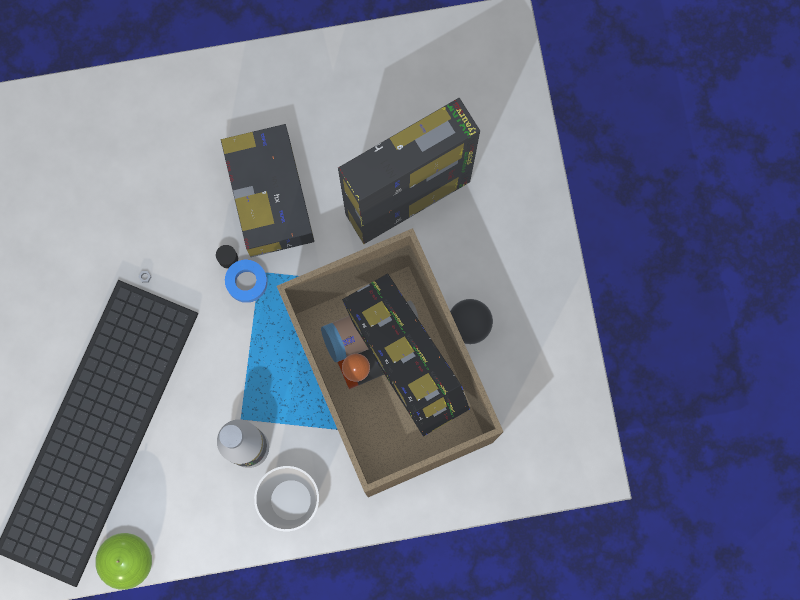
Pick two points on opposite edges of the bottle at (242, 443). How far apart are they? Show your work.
Physical size ≈ 5.7 cm
Opposite edges: (234, 462), (252, 424)
Size in the image = sqrt((252 - 234)^2 + (462 - 424)^2) = 42 px
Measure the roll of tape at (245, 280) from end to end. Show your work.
Physical size ≈ 6.1 cm
Opposite edges: (231, 295), (260, 266)
Size in the image = sqrt((260 - 231)^2 + (295 - 266)^2) = 41 px
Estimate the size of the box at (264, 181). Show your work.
Physical size ≈ 17.9 cm
Opposite edges: (253, 131), (281, 249)
Size in the image = sqrt((281 - 253)^2 + (249 - 131)^2) = 121 px
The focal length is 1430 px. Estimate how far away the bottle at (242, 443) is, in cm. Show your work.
Distance from the camera = focal length * physical size / size in the image = 1430 * 5.7 / 42 = 194.1 cm
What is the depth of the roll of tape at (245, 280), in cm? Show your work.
Distance from the camera = focal length * physical size / size in the image = 1430 * 6.1 / 41 = 212.8 cm
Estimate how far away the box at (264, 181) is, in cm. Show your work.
Distance from the camera = focal length * physical size / size in the image = 1430 * 17.9 / 121 = 211.5 cm
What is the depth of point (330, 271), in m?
1.938
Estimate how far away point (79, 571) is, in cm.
206.1
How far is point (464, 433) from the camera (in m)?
2.104
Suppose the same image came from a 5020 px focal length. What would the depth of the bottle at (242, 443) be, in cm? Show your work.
Distance from the camera = focal length * physical size / size in the image = 5020 * 5.7 / 42 = 681.3 cm
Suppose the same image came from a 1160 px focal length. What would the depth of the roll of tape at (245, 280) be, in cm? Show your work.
Distance from the camera = focal length * physical size / size in the image = 1160 * 6.1 / 41 = 172.6 cm
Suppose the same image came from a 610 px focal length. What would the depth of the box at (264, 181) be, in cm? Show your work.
Distance from the camera = focal length * physical size / size in the image = 610 * 17.9 / 121 = 90.2 cm
